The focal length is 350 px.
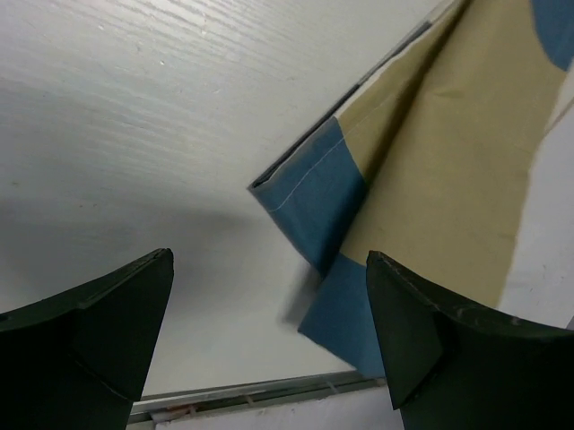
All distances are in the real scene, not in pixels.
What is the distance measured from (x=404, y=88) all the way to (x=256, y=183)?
11.6 centimetres

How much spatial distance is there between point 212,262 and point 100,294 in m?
0.127

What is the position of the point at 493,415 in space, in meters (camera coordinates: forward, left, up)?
(0.064, -0.039, -0.036)

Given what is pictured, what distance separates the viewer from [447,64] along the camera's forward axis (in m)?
0.228

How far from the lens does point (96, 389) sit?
9.0 centimetres

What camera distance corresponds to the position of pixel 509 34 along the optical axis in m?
0.243

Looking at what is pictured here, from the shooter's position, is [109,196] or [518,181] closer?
[109,196]

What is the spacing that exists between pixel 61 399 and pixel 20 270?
4.88 inches

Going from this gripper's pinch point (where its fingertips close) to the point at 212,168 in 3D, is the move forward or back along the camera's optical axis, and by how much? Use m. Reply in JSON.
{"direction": "forward", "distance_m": 0.046}

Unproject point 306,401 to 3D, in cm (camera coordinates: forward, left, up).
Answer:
(32.6, -2.4, -17.1)

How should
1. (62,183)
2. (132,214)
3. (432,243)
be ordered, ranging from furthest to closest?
1. (432,243)
2. (132,214)
3. (62,183)

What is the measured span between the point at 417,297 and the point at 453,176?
189 mm

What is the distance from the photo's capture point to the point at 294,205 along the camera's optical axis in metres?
0.228

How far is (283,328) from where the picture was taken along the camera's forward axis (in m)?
0.277

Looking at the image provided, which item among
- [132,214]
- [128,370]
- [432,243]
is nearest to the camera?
[128,370]

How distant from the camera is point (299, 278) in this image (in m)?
0.262

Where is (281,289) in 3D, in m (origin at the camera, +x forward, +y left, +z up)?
(0.258, -0.001, -0.052)

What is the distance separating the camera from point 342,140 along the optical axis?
226mm

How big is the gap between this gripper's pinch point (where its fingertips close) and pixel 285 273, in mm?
108

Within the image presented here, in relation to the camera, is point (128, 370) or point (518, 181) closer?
point (128, 370)

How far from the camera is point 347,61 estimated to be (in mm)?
206

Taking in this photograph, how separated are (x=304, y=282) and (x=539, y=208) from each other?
309 millimetres

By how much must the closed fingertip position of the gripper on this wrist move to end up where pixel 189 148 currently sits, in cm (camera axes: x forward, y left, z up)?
(3.6, 4.2, 5.4)

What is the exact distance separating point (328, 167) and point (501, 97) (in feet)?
0.494

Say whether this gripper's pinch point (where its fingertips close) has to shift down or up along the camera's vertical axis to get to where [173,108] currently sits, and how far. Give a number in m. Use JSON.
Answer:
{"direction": "up", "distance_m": 0.071}

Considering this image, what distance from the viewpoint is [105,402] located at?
9.5 centimetres

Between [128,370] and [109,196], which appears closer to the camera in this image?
[128,370]
